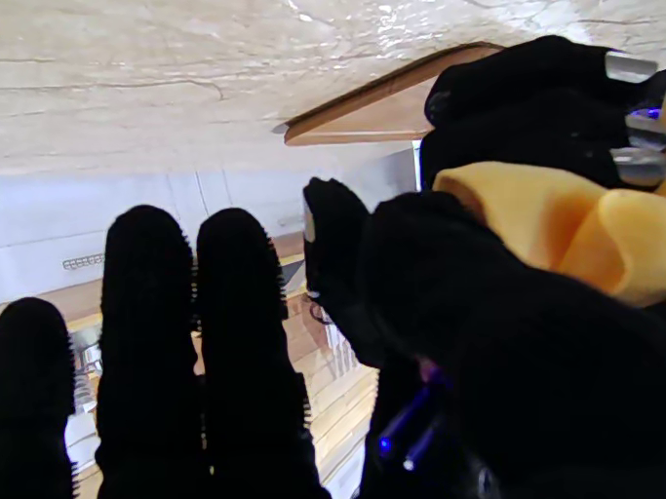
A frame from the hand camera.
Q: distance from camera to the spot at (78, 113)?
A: The range from the camera to the spot at (78, 113) is 13.2 inches.
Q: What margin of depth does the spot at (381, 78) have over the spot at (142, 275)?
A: How much farther the spot at (381, 78) is than the spot at (142, 275) from the camera: 14.0 inches.
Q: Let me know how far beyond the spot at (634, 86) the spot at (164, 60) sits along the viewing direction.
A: From the viewpoint, the spot at (164, 60) is farther than the spot at (634, 86) by approximately 4.7 inches.
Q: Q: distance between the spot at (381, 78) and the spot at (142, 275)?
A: The distance of the spot at (381, 78) from the spot at (142, 275) is about 15.4 inches.
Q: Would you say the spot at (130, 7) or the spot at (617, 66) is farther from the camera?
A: As for the spot at (130, 7) and the spot at (617, 66), the farther away is the spot at (130, 7).
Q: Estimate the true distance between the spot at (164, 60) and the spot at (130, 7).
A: Between the spot at (164, 60) and the spot at (130, 7), the distance is 2.6 inches.
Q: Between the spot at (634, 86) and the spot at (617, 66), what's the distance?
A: The distance from the spot at (634, 86) to the spot at (617, 66) is 0.3 inches.
